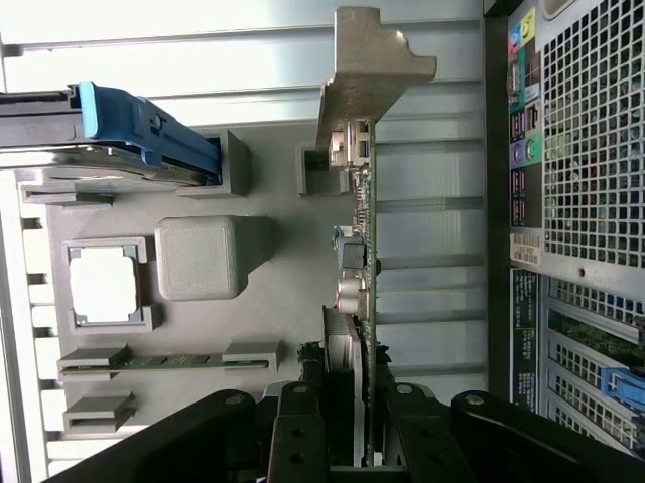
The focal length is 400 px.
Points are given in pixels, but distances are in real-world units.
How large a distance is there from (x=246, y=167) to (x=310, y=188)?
0.151 feet

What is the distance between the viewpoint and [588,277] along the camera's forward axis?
18.3cm

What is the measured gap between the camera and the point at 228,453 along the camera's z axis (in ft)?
0.318

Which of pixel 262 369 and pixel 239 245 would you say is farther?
pixel 262 369

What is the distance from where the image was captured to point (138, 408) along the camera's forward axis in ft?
0.931

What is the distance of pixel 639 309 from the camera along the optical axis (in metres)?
0.158

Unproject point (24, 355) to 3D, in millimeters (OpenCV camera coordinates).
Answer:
(-219, 81, 290)

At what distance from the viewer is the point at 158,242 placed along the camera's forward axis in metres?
0.134

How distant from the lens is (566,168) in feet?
0.639

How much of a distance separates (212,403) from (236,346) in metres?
0.176

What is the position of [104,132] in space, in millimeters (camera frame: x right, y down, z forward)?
(-64, -34, 115)

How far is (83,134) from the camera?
122 mm

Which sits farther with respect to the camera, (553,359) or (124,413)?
(124,413)

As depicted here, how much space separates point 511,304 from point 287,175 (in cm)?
17.3

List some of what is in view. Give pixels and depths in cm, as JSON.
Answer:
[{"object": "gpu", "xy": [361, 252], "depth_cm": 14.1}]

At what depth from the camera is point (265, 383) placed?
28.0 cm

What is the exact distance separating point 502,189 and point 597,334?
10.1 centimetres

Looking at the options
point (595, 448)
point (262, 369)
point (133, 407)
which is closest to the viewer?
point (595, 448)
